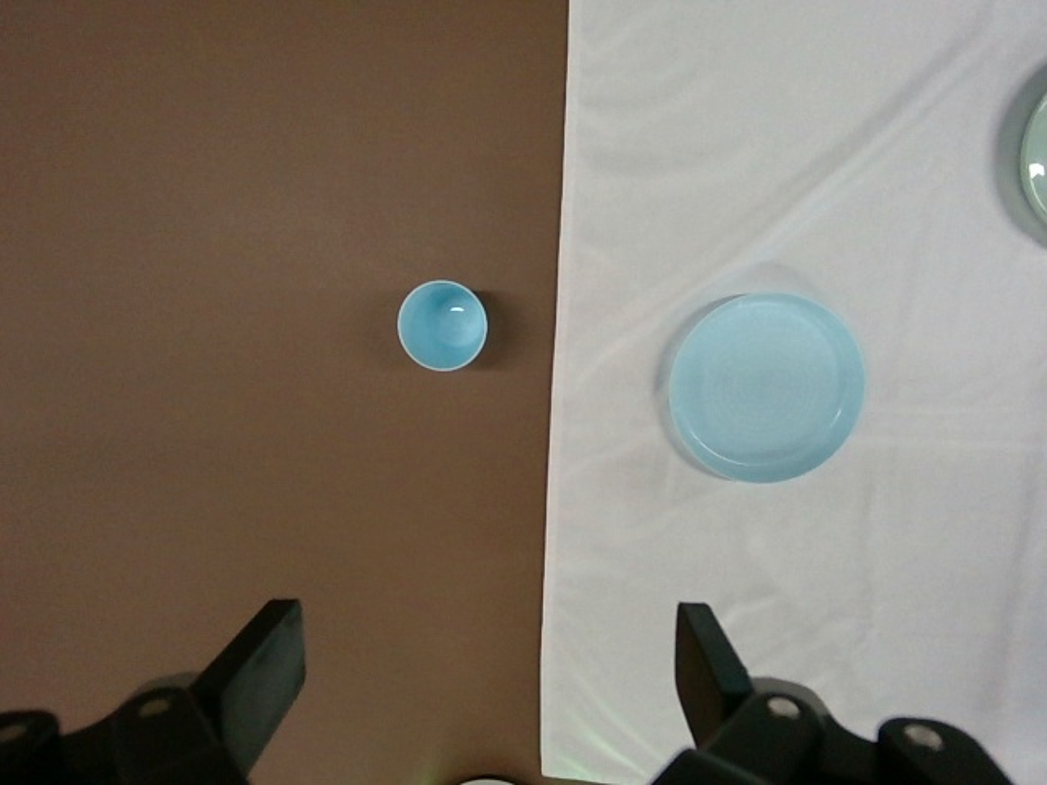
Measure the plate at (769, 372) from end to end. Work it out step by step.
True span ≈ 18.4 cm
Edges: (669, 387), (862, 387)
Span in the image = 862 - 669 = 193 px
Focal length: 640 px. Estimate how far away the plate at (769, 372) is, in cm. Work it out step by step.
Depth = focal length · true span / span in the image = 640 · 18.4 / 193 = 61.0 cm
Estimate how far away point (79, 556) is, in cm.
66.7
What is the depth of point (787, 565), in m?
0.644
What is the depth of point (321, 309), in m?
0.618
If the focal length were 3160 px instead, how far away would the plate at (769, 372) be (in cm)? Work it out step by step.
Depth = focal length · true span / span in the image = 3160 · 18.4 / 193 = 301.3 cm
